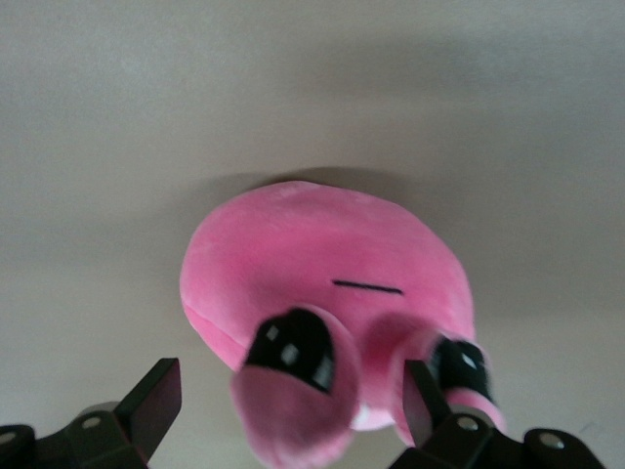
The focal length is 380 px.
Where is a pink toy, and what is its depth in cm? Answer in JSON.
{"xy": [315, 285], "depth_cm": 18.1}
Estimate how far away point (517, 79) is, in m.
0.265
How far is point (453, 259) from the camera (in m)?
0.218
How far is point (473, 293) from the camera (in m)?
0.343
